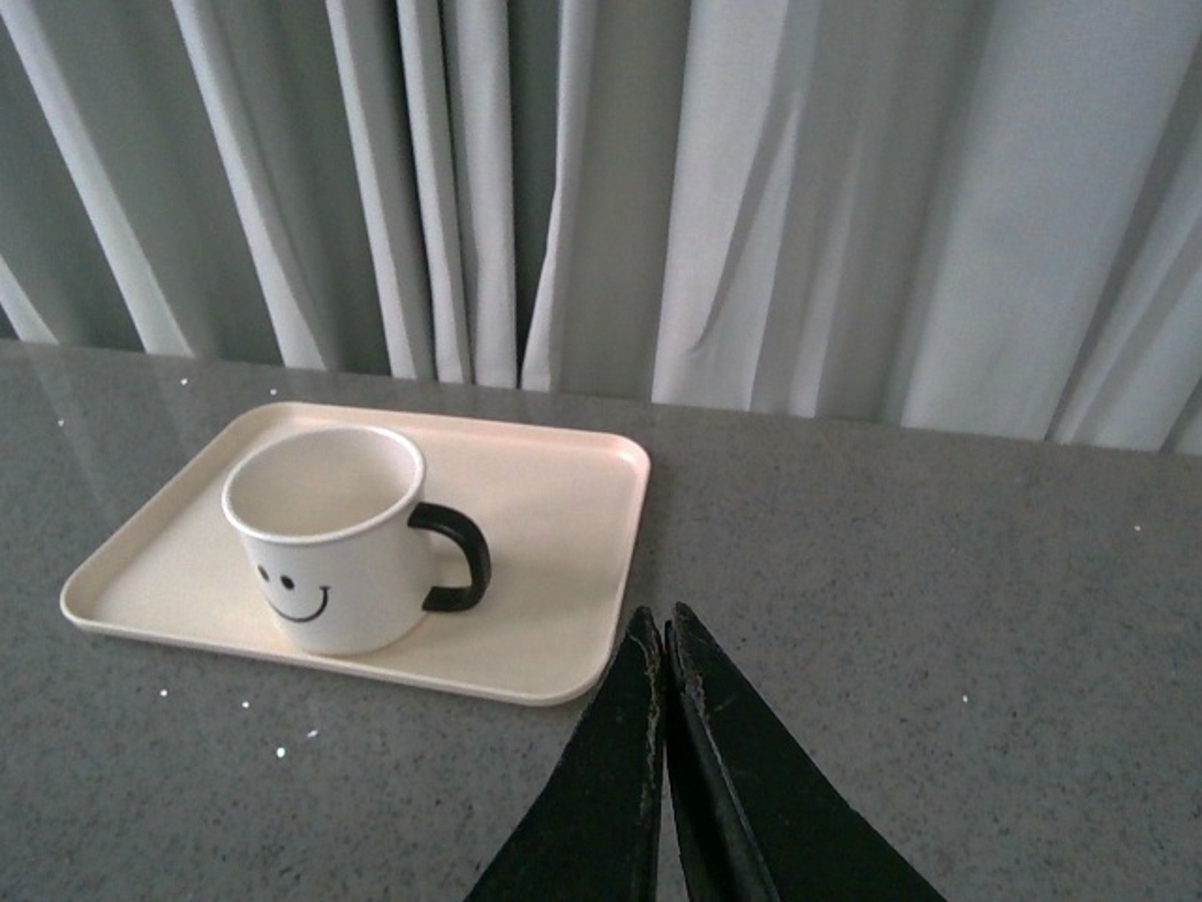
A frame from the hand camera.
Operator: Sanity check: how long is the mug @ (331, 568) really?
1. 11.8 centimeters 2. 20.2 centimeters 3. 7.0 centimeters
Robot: 1. 11.8 centimeters
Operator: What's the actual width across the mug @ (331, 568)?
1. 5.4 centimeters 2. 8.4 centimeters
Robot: 2. 8.4 centimeters
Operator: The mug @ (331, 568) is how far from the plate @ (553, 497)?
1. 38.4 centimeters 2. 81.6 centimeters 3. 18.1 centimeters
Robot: 3. 18.1 centimeters
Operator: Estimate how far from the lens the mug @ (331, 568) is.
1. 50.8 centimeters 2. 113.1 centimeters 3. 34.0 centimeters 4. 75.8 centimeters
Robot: 3. 34.0 centimeters
